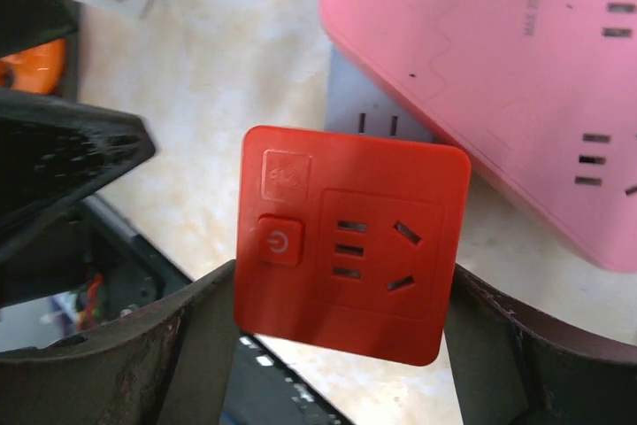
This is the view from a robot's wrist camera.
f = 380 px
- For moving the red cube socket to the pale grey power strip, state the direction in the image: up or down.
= up
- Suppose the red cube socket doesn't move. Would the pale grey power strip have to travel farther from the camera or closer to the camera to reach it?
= closer
